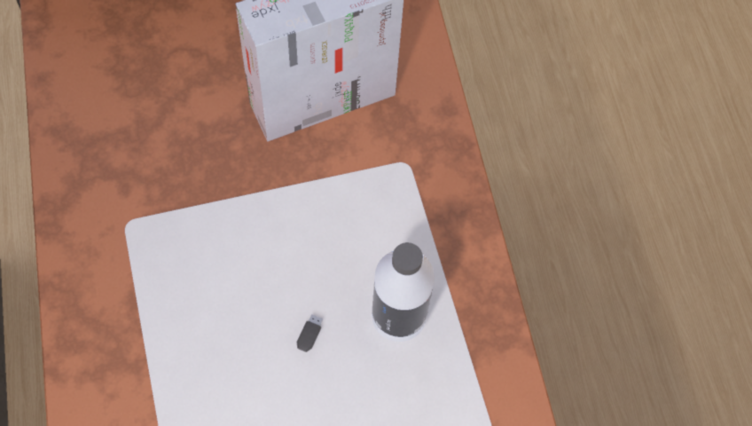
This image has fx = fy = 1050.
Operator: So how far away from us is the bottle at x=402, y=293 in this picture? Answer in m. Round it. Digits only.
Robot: 1.1
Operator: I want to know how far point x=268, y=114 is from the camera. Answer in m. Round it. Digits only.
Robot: 1.2
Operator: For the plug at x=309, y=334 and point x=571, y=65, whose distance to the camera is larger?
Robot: point x=571, y=65
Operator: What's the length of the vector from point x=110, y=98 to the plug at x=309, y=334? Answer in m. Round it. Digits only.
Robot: 0.4
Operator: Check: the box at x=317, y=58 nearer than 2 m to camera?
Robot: Yes.
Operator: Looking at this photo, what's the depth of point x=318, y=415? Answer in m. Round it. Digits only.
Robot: 1.1
